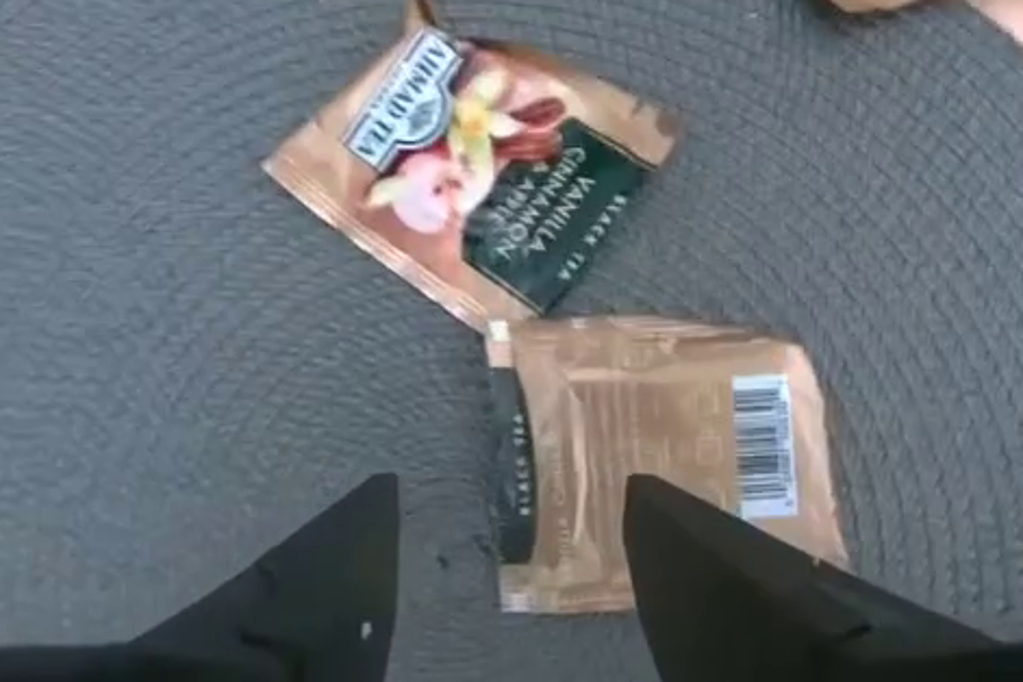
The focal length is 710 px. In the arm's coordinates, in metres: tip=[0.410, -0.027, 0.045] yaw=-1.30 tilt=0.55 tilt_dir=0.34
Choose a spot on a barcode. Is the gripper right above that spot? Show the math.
Barcode: pixel (759, 389)
Going straight down, the gripper lands at: (508, 506)
Error right in the image: about 0.054 m
Error up in the image: about 0.025 m
Image right, in the arm's axes = (cos(yaw), sin(yaw)) = (cos(-1.30), sin(-1.30)) = (0.267, -0.964)
Image up, in the arm's axes = (-sin(yaw), cos(yaw)) = (0.964, 0.267)
Move = error right * image right + error up * image up = 0.054 * (0.267, -0.964) + 0.025 * (0.964, 0.267) = (0.039, -0.045) m
Target = tip + move = (0.410, -0.027) + (0.039, -0.045) = (0.449, -0.072) m
Distance to move = sqrt(0.039^2 + (-0.045)^2) = 0.060 m
Lined up (within 0.02 m)? 0.060 >= 0.02, so no
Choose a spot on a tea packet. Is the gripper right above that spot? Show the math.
Tea packet: pixel (474, 159)
Going straight down, the gripper lands at: (508, 506)
Error right in the image: about -0.008 m
Error up in the image: about 0.081 m
Image right, in the arm's axes = (cos(yaw), sin(yaw)) = (cos(-1.30), sin(-1.30)) = (0.267, -0.964)
Image up, in the arm's axes = (-sin(yaw), cos(yaw)) = (0.964, 0.267)
Move = error right * image right + error up * image up = -0.008 * (0.267, -0.964) + 0.081 * (0.964, 0.267) = (0.076, 0.029) m
Target = tip + move = (0.410, -0.027) + (0.076, 0.029) = (0.486, 0.002) m
Distance to move = sqrt(0.076^2 + 0.029^2) = 0.081 m
Lined up (within 0.02 m)? 0.081 >= 0.02, so no
